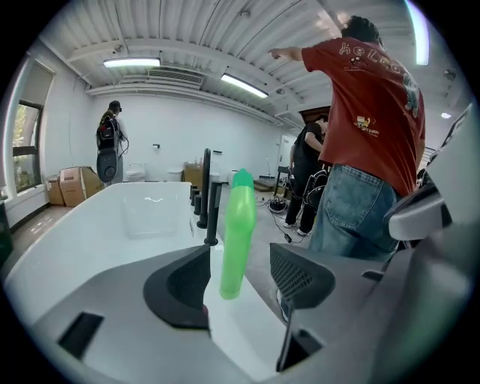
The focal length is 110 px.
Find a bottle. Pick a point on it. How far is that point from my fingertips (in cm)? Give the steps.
Where the fingertips would meet: at (248, 242), depth ~ 11.0 cm
Bottle: at (238, 233), depth ~ 12.9 cm
Ahead = object depth - fingertip depth = 12.9 - 11.0 = 1.9 cm
Right of the fingertips ~ -1.0 cm
Down from the fingertips ~ -0.3 cm
Total distance = sqrt(ahead**2 + right**2 + down**2) = sqrt(1.9**2 + (-1.0)**2 + (-0.3)**2) = 2.2 cm
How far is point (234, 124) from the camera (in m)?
3.20
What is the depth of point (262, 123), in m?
3.61
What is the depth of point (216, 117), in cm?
290.3
